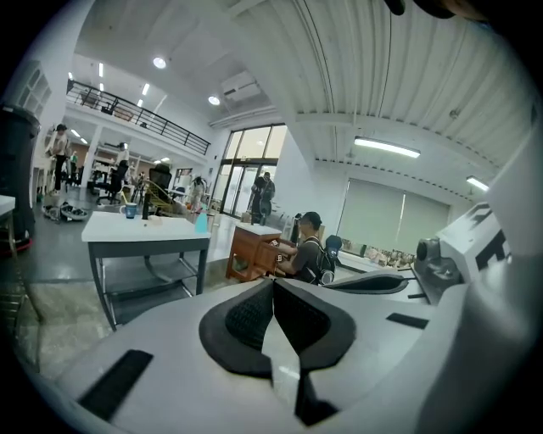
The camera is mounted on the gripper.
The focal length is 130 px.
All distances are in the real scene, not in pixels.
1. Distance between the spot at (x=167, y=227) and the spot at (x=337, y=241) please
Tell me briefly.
roughly 3.40 m
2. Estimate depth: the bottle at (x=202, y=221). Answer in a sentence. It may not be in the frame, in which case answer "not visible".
The camera is 0.77 m from the bottle at (x=202, y=221).
